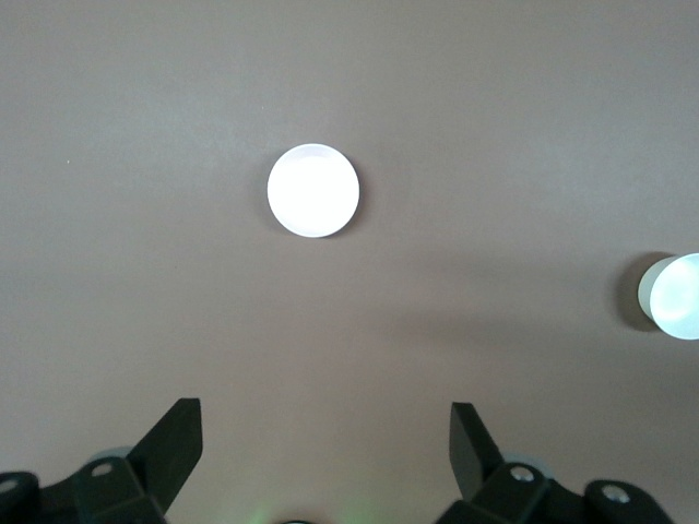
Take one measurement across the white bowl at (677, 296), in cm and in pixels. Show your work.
Real size ~ 10.4 cm
Edge pixels: (667, 257), (667, 334)
Size in pixels = 334 - 257 = 77 px
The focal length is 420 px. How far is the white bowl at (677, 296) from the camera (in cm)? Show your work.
Depth = focal length * real size / size in pixels = 420 * 10.4 / 77 = 56.7 cm
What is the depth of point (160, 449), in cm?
12.0
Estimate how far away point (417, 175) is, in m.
0.585
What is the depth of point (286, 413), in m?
0.646
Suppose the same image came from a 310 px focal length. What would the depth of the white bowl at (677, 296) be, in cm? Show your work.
Depth = focal length * real size / size in pixels = 310 * 10.4 / 77 = 41.9 cm
